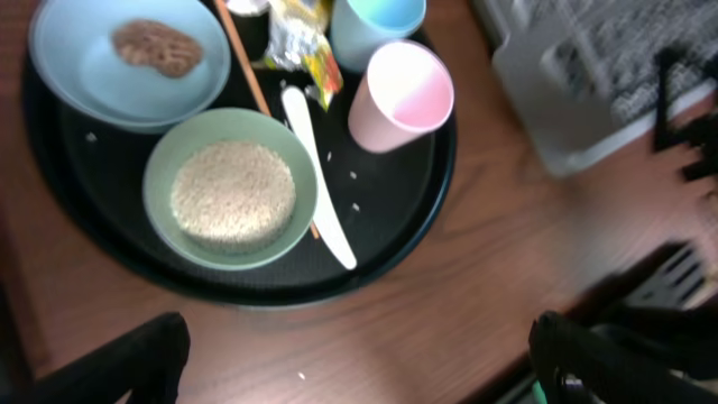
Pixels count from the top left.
Is the bowl @ 120,93 leftward or rightward of the gripper?
(A) right
(B) left
(B)
Which vertical way does the arm shift, in its camera's picture, to aim straight at the bowl @ 120,93?
(A) down
(B) up
(B)
Relative to the gripper, how far over to the left or right is the white spoon?
(A) left by 1.2 inches
(B) right by 1.2 inches
(A)
how far ahead along the gripper direction is the white spoon
(A) 4.2 inches
(B) 1.0 inches
(C) 2.1 inches
(D) 8.6 inches
(D)
